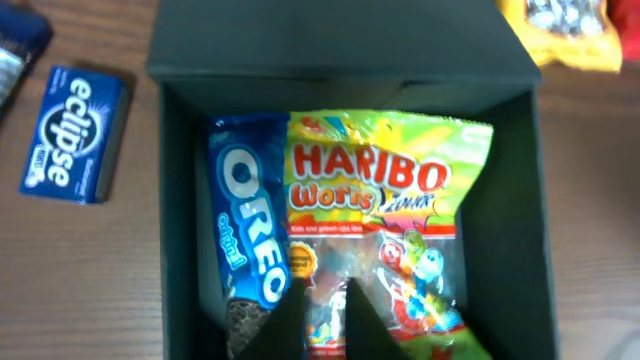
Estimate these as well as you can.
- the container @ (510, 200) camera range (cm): 20
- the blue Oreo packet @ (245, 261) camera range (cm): 17
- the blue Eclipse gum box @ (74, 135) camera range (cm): 18
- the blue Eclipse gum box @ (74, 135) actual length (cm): 8
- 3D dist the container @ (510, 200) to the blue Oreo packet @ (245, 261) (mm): 160
